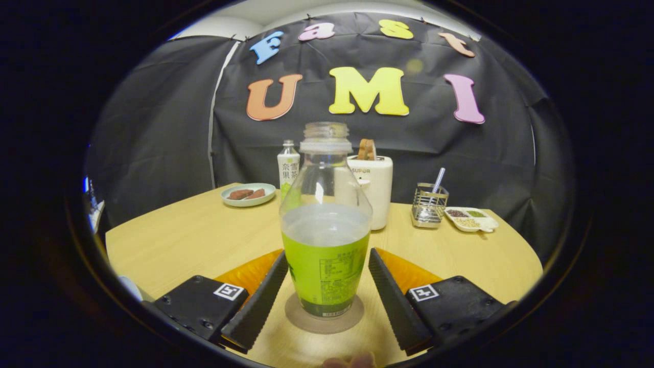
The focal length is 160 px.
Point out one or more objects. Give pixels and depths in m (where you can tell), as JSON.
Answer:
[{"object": "round brownish coaster", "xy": [324, 321]}, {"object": "plate", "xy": [249, 194]}, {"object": "white toaster", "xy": [376, 186], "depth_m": 0.320}, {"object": "clear uncapped bottle", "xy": [325, 245]}, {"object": "divided snack dish", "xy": [471, 219]}, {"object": "wooden table", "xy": [194, 240]}]

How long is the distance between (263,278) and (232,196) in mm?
525

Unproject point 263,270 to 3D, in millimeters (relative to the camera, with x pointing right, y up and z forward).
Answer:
(-51, -71, 101)

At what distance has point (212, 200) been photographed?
1.703 ft

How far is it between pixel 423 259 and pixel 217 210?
0.578 meters

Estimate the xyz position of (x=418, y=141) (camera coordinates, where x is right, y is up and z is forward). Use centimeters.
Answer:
(31.3, 18.9, 51.2)

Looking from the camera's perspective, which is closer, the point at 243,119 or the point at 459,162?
the point at 459,162

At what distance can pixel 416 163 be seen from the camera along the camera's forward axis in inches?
20.98

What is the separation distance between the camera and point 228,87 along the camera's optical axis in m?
0.672

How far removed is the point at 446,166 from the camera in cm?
49.6

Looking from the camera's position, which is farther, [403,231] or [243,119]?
[243,119]

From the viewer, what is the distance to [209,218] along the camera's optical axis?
371 mm

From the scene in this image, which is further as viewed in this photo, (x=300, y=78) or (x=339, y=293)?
(x=300, y=78)

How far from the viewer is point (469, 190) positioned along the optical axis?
0.475 m

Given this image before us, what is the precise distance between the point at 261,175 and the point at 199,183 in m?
0.471

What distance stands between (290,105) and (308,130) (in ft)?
2.164

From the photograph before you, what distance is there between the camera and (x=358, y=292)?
0.182 m

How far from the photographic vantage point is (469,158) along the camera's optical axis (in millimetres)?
446
